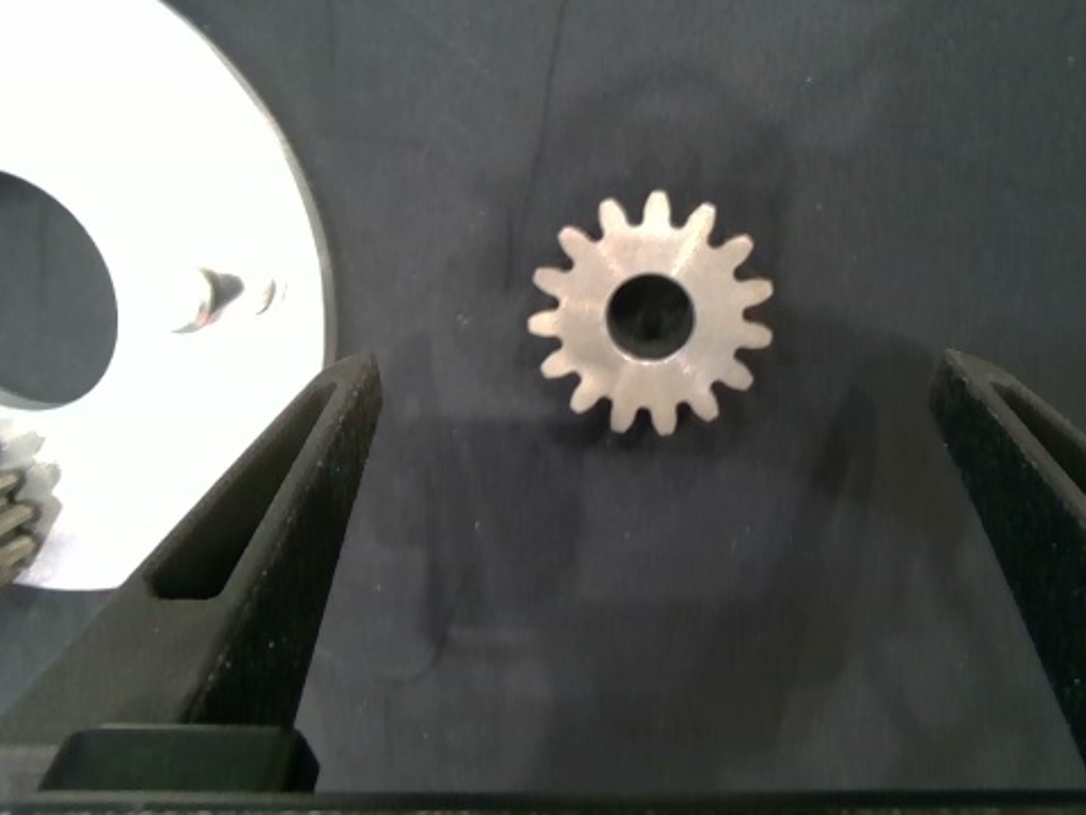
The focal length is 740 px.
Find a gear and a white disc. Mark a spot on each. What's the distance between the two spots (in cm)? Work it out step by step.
Gear: pixel (648, 324), depth ≈ 14.9 cm
White disc: pixel (69, 93), depth ≈ 14.0 cm
Difference in the image plane ≈ 12.0 cm
Depth difference = 14.9 - 14.0 = 0.9 cm
Distance = √(difference in the image plane² + depth difference²) = √(12.0² + 0.9²) = 12.0 cm
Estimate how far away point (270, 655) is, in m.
0.08
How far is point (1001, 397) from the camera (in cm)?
11.1
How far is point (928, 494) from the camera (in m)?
0.16
